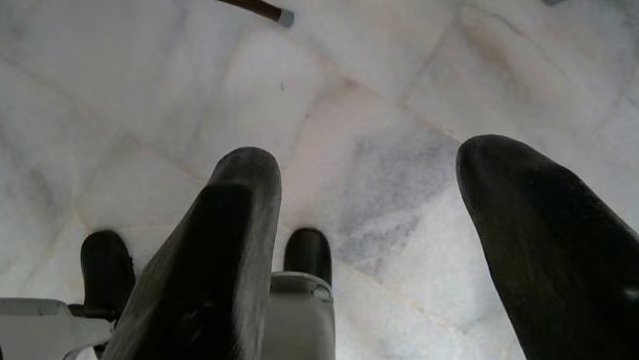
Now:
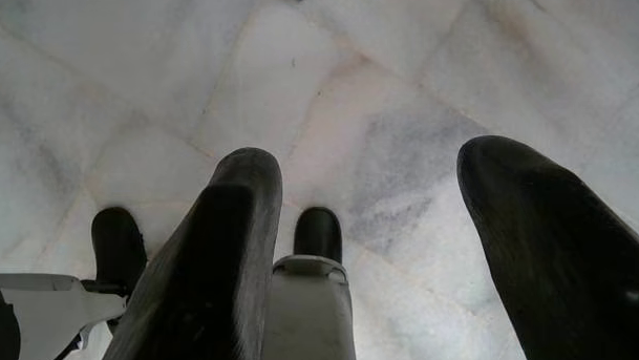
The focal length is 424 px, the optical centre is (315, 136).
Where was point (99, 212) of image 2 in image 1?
[88, 236]
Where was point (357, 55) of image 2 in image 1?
[344, 78]
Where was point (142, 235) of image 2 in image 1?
[131, 259]
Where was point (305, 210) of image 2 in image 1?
[295, 231]
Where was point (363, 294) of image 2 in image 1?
[354, 315]
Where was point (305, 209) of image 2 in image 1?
[295, 230]
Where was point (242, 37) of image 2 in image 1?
[233, 62]
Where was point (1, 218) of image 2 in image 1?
out of view
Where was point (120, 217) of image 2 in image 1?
[110, 241]
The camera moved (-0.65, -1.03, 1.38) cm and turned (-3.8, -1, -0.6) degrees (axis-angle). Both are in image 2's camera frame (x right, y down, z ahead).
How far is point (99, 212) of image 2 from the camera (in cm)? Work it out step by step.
In image 1: (88, 236)
Lens distortion: small
Corrected for the turn = (88, 236) rotated by (3.8, 1, 0.6) degrees = (99, 204)
Shift in y = 204 - 212 = -8 px, too small to triangulate
Estimated depth ≈ 65.7 cm
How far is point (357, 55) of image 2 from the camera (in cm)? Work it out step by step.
In image 1: (344, 78)
Lens distortion: small
Corrected for the turn = (344, 78) rotated by (3.8, 1, 0.6) degrees = (353, 49)
Shift in y = 49 - 55 = -6 px, too small to triangulate
Estimated depth ≈ 65.6 cm
